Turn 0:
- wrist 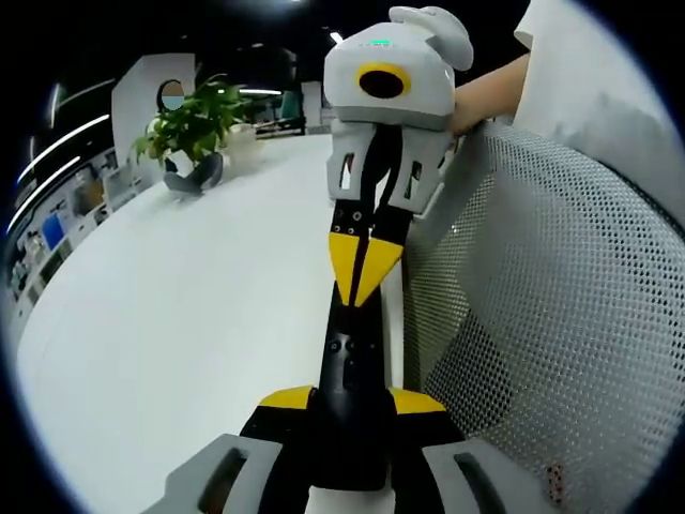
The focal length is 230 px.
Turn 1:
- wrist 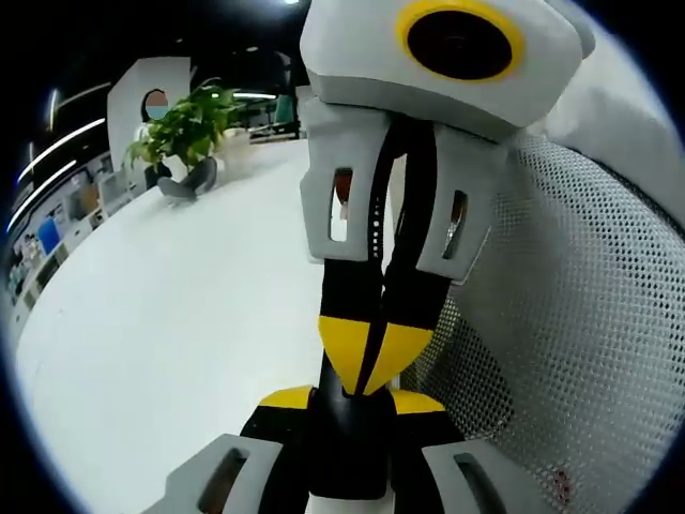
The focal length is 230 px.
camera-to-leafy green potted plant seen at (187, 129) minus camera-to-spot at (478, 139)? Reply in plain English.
0.288 m behind.
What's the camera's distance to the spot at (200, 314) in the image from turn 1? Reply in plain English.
Depth: 0.172 m.
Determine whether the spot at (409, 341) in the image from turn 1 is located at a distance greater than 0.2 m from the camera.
No
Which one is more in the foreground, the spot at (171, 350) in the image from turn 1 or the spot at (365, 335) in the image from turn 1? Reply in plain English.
The spot at (365, 335) in the image from turn 1 sits closer.
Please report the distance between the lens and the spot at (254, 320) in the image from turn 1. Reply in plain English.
It's roughly 0.170 m from the lens.
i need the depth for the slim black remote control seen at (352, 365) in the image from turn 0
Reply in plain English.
Looks like 0.134 m.
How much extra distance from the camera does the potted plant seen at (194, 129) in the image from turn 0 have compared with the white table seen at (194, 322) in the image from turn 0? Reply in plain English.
About 0.213 m.
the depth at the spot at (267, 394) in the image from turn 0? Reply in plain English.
Approximately 0.124 m.
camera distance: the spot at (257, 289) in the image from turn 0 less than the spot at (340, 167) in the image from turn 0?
No
